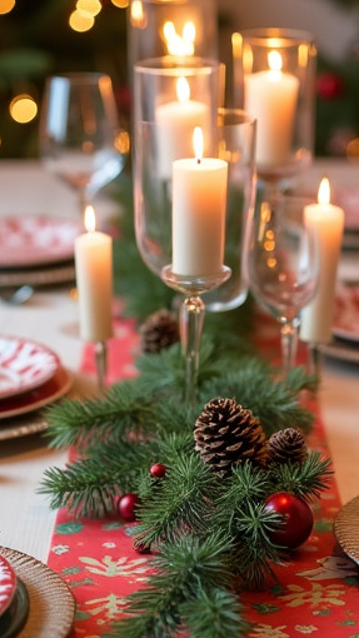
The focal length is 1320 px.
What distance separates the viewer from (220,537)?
3.33ft

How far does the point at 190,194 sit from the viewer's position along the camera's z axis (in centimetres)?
116

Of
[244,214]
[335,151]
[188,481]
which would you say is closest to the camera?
[188,481]

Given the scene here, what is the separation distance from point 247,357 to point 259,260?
0.17 m

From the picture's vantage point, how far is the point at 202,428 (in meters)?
1.09

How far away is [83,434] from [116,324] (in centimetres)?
51

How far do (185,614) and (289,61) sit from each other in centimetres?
95

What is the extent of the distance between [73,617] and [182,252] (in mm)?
378

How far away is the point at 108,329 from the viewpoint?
4.59 feet

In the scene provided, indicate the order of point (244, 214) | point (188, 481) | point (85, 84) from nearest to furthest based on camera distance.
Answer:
point (188, 481)
point (244, 214)
point (85, 84)

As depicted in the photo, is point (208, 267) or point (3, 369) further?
point (3, 369)

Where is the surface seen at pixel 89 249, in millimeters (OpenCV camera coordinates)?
(-93, -71, 1370)

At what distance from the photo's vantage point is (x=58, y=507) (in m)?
1.15

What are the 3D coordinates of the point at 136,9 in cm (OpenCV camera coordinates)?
(-6, -45, 196)

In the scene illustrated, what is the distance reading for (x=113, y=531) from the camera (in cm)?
113

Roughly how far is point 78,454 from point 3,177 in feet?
4.23

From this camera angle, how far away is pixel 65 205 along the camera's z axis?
2.22 metres

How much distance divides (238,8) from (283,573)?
3.10 metres

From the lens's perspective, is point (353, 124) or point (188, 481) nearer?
point (188, 481)

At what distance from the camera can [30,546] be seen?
1.09 metres

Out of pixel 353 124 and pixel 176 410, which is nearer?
pixel 176 410

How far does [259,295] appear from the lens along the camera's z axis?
1.35 m

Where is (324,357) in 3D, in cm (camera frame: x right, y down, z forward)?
(18, 5, 159)
